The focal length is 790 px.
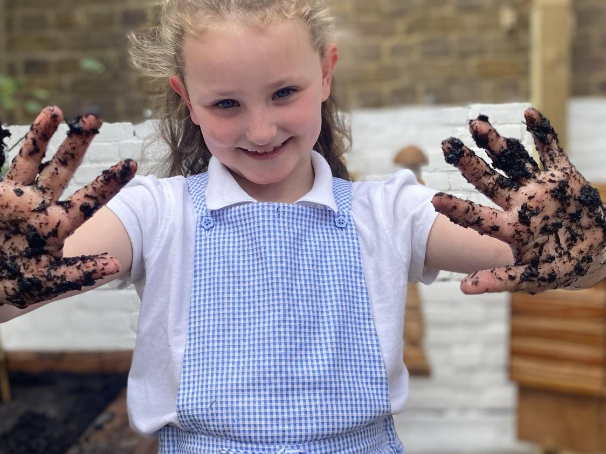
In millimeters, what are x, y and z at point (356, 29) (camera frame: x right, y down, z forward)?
(209, -779, 3143)

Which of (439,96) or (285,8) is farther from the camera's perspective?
(439,96)

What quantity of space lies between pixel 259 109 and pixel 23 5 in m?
2.55

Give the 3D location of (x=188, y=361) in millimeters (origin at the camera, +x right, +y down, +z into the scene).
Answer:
(-155, 183, 1069)

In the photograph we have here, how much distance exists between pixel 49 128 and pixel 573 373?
7.34 ft

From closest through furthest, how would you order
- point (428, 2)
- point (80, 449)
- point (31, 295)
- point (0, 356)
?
1. point (31, 295)
2. point (80, 449)
3. point (0, 356)
4. point (428, 2)

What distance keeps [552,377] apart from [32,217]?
7.39ft

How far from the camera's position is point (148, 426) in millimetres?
1131

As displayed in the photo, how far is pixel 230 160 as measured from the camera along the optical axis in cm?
109

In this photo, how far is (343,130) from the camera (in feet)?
4.45

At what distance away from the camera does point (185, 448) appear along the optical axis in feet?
3.62

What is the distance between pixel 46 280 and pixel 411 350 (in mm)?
2217

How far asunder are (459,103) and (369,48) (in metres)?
0.42

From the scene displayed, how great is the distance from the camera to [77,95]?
10.6 feet

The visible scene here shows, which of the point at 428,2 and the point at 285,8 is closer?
the point at 285,8

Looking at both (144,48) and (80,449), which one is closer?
(144,48)

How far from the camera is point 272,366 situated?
105cm

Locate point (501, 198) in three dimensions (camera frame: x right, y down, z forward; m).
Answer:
(0.25, -0.04, 1.01)

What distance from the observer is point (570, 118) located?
10.6 feet

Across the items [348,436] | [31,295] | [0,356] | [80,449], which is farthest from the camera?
[0,356]

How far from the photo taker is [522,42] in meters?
3.12

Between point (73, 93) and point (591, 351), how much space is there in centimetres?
221

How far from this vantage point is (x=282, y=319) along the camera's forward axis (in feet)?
3.51
